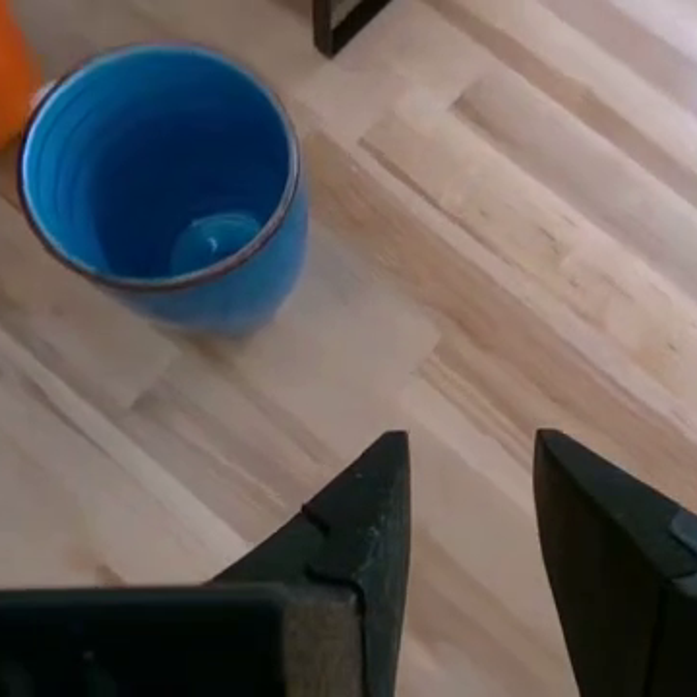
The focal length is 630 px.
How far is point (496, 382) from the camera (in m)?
0.297
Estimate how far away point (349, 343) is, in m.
0.295
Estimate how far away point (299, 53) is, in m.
0.327
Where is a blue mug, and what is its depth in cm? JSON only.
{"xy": [161, 184], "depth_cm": 26.0}
